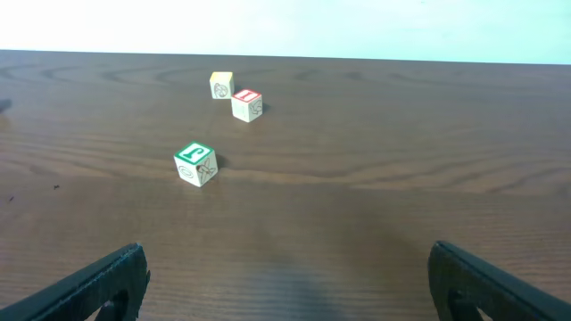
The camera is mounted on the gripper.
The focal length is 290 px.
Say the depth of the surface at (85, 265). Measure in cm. approx. 23.1 centimetres
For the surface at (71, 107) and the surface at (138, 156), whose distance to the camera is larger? the surface at (71, 107)
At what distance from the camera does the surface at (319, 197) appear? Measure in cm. approx. 28.7 centimetres
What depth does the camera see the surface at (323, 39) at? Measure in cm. approx. 54.3 centimetres
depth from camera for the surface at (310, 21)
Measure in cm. approx. 52.5 centimetres
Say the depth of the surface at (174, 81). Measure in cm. approx. 47.8 centimetres
